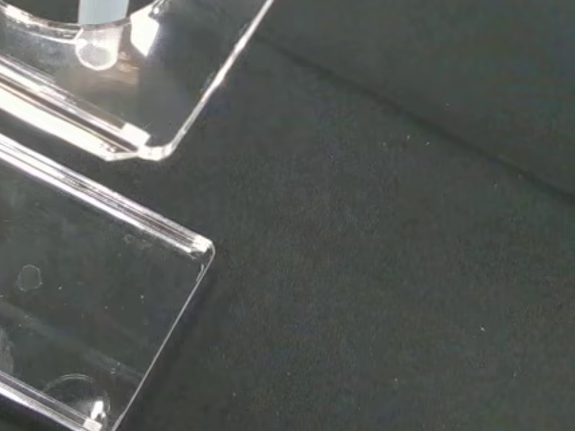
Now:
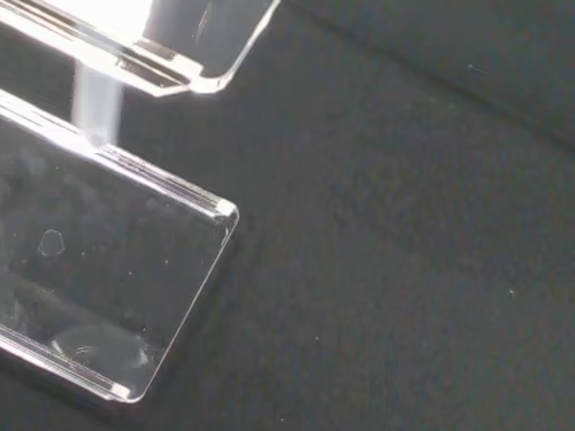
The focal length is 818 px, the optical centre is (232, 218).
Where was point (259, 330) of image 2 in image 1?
[232, 365]
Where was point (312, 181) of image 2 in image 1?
[288, 217]
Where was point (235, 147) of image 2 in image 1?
[214, 182]
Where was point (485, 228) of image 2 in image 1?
[458, 265]
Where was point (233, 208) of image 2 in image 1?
[209, 244]
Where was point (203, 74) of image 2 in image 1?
[149, 143]
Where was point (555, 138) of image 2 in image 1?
[529, 177]
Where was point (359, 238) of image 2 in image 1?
[333, 274]
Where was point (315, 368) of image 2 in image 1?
[286, 403]
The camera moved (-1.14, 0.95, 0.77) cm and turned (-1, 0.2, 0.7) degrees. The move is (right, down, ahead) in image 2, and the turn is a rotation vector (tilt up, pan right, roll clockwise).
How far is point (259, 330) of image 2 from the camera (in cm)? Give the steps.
Same point in image 1: (232, 365)
Lens distortion: small
With the camera's turn undone = (232, 365) rotated by (1, -0.2, -0.7) degrees = (231, 350)
Shift in x = 231 - 259 = -28 px
Pixels from centre = 231 - 232 = -1 px
Depth = (focal length * move right - pixels from centre * move ahead) / shift = (818 * (-1.14) - (-1) * 0.77) / (-28) = (-932.52 - (-0.77)) / (-28) = -931.75 / (-28) = 33.3 cm
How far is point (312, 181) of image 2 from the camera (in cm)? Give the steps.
Same point in image 1: (288, 217)
Lens distortion: small
With the camera's turn undone = (288, 217) rotated by (1, -0.2, -0.7) degrees = (285, 202)
Shift in x = 285 - 312 = -27 px
Pixels from centre = 285 - 232 = 53 px
Depth = (focal length * move right - pixels from centre * move ahead) / shift = (818 * (-1.14) - 53 * 0.77) / (-27) = (-932.52 - 40.81) / (-27) = -973.33 / (-27) = 36.0 cm
